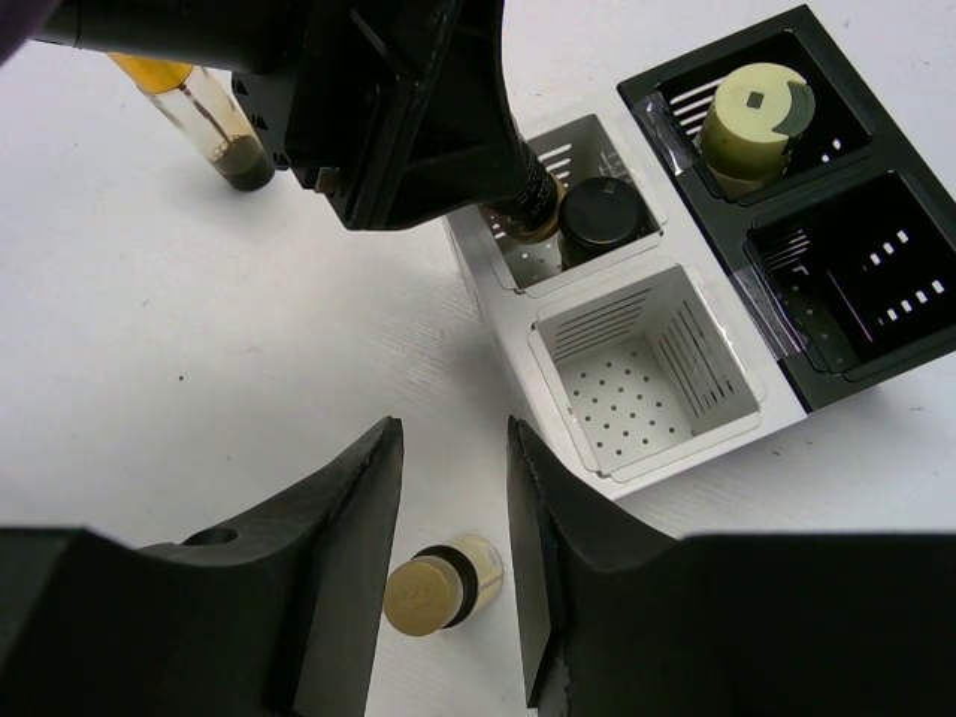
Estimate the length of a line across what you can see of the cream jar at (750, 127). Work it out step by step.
Actual size ≈ 4.4 cm
Endpoints: (710, 106), (790, 148)
Size in the image = √((790 - 710)² + (148 - 106)²) = 90 px
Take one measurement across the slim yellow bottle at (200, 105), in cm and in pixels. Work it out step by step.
Actual size ≈ 4.1 cm
Endpoints: (178, 127), (223, 85)
Size in the image = √((223 - 178)² + (127 - 85)²) = 62 px
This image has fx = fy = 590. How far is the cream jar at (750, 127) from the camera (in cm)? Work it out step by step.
Distance from the camera = focal length × actual size / size in the image = 590 × 4.4 / 90 = 28.8 cm
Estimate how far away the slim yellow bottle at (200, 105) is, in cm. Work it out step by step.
Distance from the camera = focal length × actual size / size in the image = 590 × 4.1 / 62 = 39.0 cm
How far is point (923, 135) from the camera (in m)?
0.410
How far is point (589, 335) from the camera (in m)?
0.325
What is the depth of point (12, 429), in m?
0.433
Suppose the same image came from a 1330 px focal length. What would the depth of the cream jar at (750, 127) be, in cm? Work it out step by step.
Distance from the camera = focal length × actual size / size in the image = 1330 × 4.4 / 90 = 65.0 cm
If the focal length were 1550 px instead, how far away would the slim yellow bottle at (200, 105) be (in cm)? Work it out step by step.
Distance from the camera = focal length × actual size / size in the image = 1550 × 4.1 / 62 = 102.5 cm
